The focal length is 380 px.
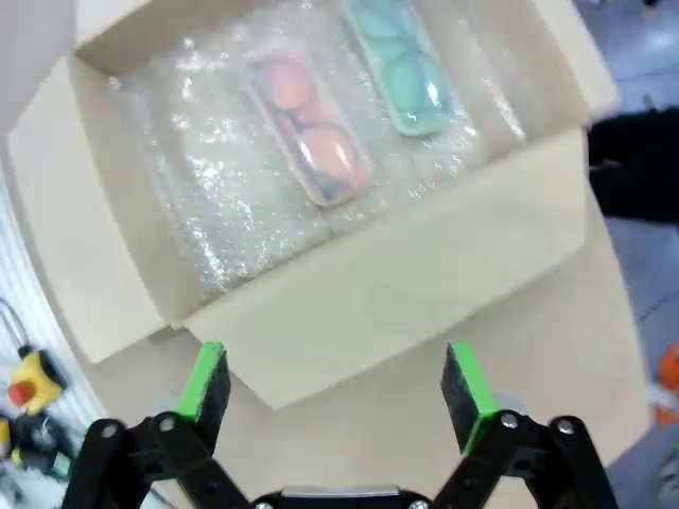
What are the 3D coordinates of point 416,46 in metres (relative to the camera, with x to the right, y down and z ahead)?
(0.067, -0.190, 0.296)

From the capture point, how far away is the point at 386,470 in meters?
0.368

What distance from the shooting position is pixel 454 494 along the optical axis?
71 mm

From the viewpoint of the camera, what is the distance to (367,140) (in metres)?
0.332

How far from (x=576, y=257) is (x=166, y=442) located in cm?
40.0

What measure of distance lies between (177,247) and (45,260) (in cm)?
13.0

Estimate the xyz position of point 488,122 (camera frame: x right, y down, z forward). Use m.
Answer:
(0.142, -0.133, 0.331)

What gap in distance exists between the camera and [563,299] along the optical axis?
13.97 inches

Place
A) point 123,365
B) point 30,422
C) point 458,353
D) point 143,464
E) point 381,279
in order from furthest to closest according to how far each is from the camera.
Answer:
point 30,422 > point 123,365 > point 381,279 > point 458,353 > point 143,464

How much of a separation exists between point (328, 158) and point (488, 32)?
8.02 inches

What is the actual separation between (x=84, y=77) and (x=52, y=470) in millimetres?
647

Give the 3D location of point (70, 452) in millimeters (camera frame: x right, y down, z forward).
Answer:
(-489, 346, 509)

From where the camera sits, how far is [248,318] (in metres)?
0.260

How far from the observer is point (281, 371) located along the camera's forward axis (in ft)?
0.975

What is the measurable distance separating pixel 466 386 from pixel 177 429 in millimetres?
87

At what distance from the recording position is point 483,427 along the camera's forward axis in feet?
0.332

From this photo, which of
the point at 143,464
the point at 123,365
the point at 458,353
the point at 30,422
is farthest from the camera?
the point at 30,422

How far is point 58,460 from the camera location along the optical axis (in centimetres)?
47.6

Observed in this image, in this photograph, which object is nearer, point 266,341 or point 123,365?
point 266,341

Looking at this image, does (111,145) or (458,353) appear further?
(111,145)

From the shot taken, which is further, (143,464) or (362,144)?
(362,144)

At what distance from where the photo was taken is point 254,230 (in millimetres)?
337

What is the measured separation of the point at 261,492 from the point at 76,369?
0.378 meters
